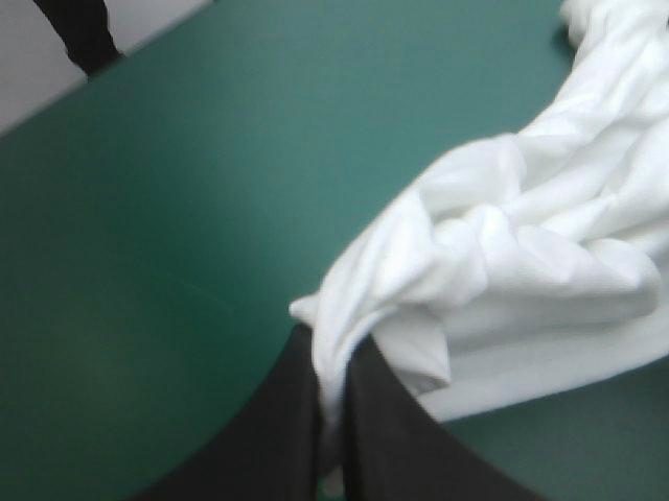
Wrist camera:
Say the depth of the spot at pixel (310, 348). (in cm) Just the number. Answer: 10.2
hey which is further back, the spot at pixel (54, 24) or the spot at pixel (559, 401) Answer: spot at pixel (54, 24)
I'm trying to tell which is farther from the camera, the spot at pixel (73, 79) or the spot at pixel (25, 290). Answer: spot at pixel (73, 79)
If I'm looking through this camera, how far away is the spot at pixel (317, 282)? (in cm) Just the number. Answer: 42.1
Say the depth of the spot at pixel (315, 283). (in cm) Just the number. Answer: 42.2
